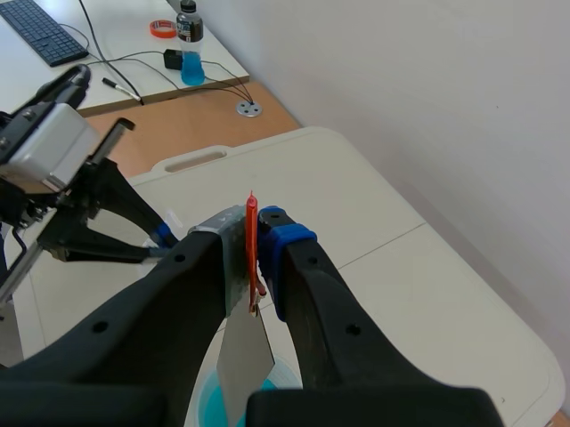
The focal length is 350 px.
In this picture, how far from the camera is the spot at pixel (534, 92) (mm)? Approx. 488 millimeters
Which one is less deep in the scene, the spot at pixel (515, 214) or the spot at pixel (413, 299)? The spot at pixel (413, 299)
Which sits further from the lens, the spot at pixel (531, 288) or the spot at pixel (66, 237)? The spot at pixel (531, 288)
Need depth of the spot at pixel (278, 241) from the camera. (Unit: mm) Approx. 101 millimeters
How far off is the spot at pixel (515, 241) from whoever took this picture (mm)? Approx. 591 millimeters
Based on this photo, what's the distance between the spot at pixel (534, 92) and the spot at pixel (413, 299) (mm)? Approx. 340 millimeters
